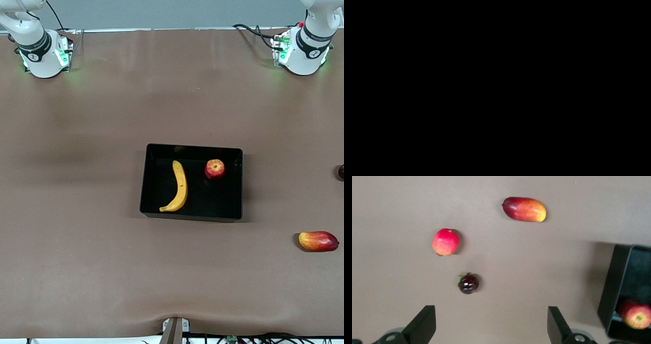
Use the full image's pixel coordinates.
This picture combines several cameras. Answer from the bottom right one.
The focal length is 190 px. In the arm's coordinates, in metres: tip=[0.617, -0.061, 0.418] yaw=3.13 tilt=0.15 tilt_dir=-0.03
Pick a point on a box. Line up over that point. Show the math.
Box: at (618, 281)
Where the gripper would land: (520, 252)
Error right in the picture: about 0.243 m
Error up in the picture: about -0.058 m
Picture right, in the arm's axes = (cos(yaw), sin(yaw)) = (cos(3.13), sin(3.13)) = (-1.000, 0.012)
Picture up, in the arm's axes = (-sin(yaw), cos(yaw)) = (-0.012, -1.000)
Move = error right * picture right + error up * picture up = 0.243 * (-1.000, 0.012) + (-0.058) * (-0.012, -1.000) = (-0.242, 0.061) m
Target = tip + move = (0.617, -0.061) + (-0.242, 0.061) = (0.375, 0.000) m
Distance to move = sqrt((-0.242)^2 + 0.061^2) = 0.250 m
Lined up before moving (within 0.02 m)? 0.250 >= 0.02, so no
